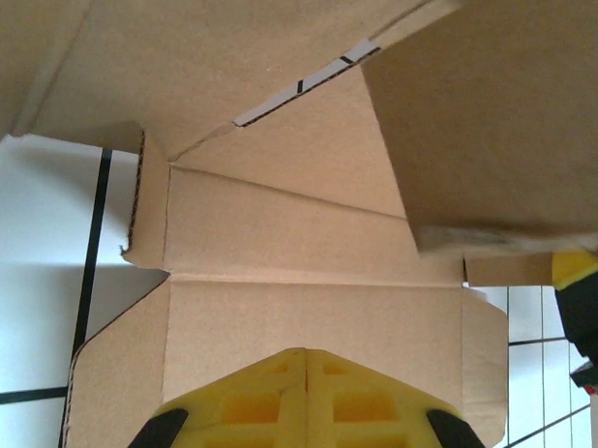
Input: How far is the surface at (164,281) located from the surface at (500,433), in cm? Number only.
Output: 37.0
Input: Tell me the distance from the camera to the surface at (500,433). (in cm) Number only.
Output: 36.8
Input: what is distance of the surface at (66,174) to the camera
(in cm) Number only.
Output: 14.9
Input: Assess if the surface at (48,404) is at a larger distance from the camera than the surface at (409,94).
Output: yes
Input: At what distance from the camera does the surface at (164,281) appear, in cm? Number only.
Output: 17.1
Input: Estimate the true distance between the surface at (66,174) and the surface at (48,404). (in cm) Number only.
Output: 8.7
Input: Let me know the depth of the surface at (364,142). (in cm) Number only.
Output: 15.6
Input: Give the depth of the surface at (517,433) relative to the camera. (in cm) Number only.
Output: 39.4
